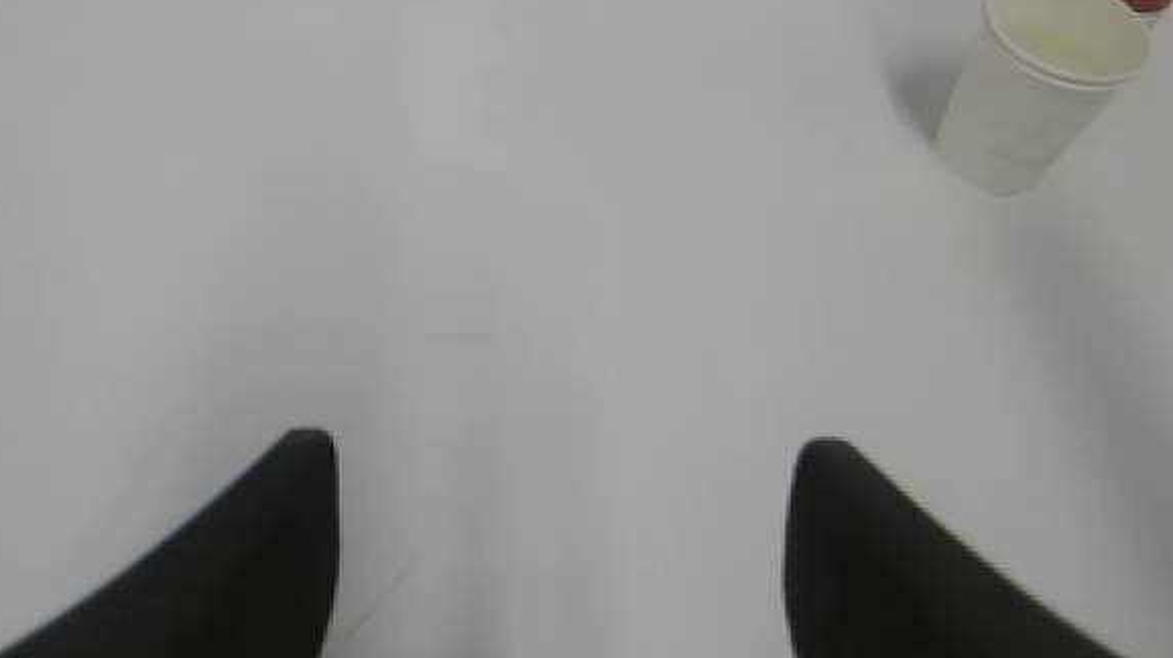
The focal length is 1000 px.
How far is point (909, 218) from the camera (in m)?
0.457
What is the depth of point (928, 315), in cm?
41.8
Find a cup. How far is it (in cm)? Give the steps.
Pixel: (1064, 43)
Edges: (983, 33), (1082, 127)
Size in pixels = √((1082 − 983)² + (127 − 33)²) = 137 px
Physical size ≈ 5.7 cm
Distance = focal length × physical size ÷ size in pixels = 1000 × 5.7 ÷ 137 = 41.6 cm
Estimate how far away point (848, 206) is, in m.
0.458
